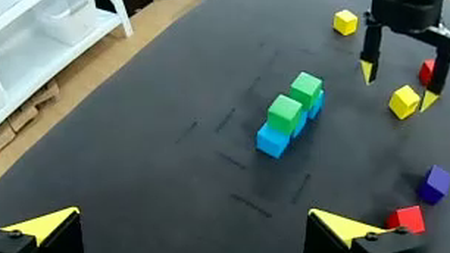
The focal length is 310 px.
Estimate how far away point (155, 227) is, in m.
0.32
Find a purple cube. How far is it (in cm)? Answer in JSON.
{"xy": [434, 189], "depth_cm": 25.6}
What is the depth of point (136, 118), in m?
0.44
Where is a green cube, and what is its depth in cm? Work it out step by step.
Location: (284, 112)
Edges: (276, 130), (291, 98)
Size in pixels = sqrt((291 - 276)**2 + (130 - 98)**2) = 35 px
Actual size ~ 4.0 cm
Distance from the camera = focal length * actual size / size in pixels = 310 * 4.0 / 35 = 35.4 cm
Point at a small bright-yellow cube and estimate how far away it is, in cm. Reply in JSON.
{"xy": [346, 21], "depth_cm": 47.2}
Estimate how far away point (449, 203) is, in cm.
26.3
